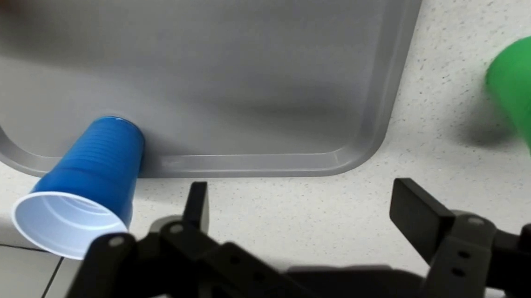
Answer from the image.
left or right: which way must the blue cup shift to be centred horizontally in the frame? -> right
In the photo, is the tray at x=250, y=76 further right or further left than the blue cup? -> right
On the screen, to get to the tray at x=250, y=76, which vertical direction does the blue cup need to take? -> up
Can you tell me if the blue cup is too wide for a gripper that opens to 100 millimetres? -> no
